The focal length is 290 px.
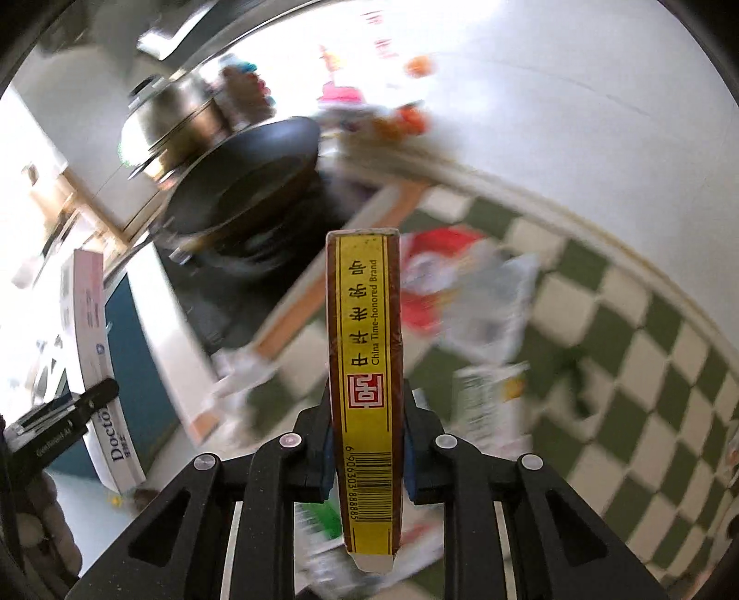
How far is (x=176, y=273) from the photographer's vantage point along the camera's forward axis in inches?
18.88

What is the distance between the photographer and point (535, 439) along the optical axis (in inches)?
8.66

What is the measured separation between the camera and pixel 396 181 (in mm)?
408

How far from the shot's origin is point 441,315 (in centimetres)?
29.8

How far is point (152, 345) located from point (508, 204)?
2.063 feet

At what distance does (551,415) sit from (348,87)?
547 millimetres

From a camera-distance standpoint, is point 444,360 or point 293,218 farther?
point 293,218

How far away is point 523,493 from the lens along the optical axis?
55mm

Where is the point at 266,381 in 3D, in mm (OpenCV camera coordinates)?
(-124, 81, 318)

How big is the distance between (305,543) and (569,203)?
1.695ft

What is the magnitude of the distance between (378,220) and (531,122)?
0.246 m

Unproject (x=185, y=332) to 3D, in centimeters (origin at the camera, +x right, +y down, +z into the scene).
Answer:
(-30.3, 3.1, 39.7)

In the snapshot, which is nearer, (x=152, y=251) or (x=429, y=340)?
(x=429, y=340)

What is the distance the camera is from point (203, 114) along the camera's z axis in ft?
1.489

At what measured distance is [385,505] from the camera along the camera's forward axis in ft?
0.285

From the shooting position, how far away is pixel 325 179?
1.504 feet

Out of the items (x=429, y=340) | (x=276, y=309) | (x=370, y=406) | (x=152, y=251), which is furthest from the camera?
(x=152, y=251)
